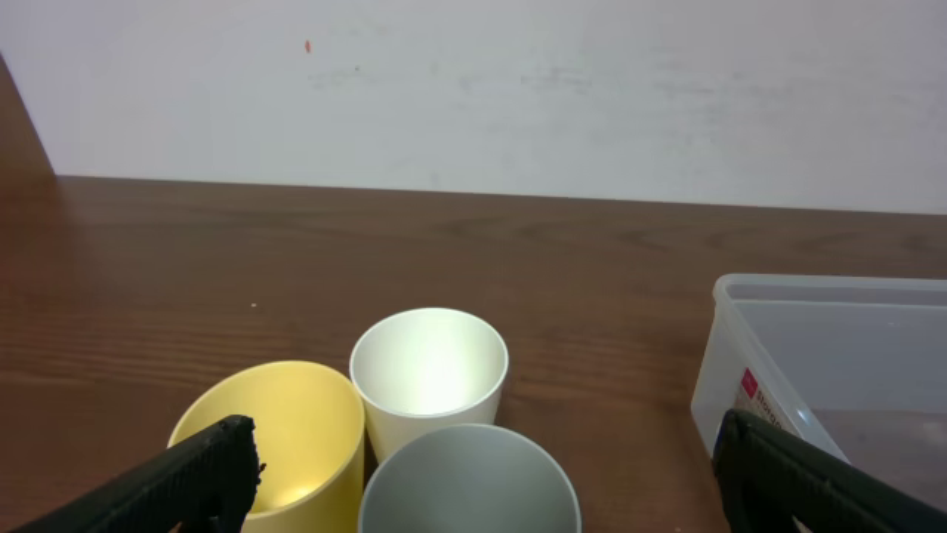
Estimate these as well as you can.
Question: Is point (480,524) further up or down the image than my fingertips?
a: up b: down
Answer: b: down

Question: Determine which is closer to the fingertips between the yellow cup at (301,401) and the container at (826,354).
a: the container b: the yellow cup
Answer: b: the yellow cup

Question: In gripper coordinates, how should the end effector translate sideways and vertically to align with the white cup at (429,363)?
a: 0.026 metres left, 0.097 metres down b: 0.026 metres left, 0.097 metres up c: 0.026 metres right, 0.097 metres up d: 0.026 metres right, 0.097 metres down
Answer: a: 0.026 metres left, 0.097 metres down

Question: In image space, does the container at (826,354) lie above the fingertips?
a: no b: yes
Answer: b: yes

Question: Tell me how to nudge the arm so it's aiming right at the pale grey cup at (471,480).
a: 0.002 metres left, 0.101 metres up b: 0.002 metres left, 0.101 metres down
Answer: b: 0.002 metres left, 0.101 metres down

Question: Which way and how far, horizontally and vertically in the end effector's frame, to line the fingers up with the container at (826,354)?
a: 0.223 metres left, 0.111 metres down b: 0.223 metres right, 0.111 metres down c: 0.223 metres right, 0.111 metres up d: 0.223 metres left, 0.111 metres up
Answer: b: 0.223 metres right, 0.111 metres down

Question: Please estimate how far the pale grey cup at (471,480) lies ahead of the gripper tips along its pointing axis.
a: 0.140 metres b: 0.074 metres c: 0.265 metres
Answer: b: 0.074 metres

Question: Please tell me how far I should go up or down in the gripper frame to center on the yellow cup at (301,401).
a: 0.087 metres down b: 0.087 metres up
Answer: a: 0.087 metres down

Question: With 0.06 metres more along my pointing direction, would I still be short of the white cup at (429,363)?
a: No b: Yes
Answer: b: Yes

